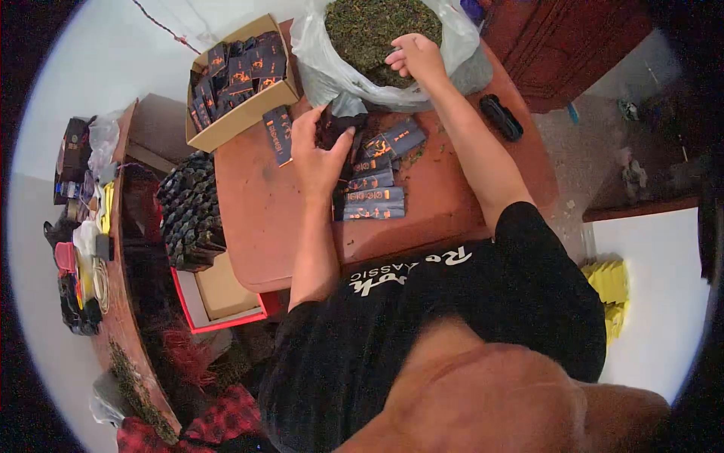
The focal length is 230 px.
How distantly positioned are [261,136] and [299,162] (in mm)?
224

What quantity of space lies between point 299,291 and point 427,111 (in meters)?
0.413

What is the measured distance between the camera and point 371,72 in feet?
1.177

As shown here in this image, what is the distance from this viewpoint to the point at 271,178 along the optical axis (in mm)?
461

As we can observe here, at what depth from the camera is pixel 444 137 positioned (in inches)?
16.08

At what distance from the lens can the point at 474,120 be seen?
29.4 centimetres

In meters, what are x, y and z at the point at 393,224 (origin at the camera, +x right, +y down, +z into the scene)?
(0.056, -0.001, 0.418)

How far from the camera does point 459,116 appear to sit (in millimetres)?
300

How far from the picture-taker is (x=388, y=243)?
0.423 meters

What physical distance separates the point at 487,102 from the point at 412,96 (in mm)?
204

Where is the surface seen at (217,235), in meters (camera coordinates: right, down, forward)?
(-0.391, 0.029, 0.536)

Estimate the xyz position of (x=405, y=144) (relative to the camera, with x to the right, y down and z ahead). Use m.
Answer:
(0.075, -0.144, 0.395)

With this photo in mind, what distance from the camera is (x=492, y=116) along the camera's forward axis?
1.350ft

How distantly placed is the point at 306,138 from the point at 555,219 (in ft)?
5.480

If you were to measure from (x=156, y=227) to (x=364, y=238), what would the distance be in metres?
0.725

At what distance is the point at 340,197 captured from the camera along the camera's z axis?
0.422 metres

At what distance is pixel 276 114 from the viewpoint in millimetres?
433
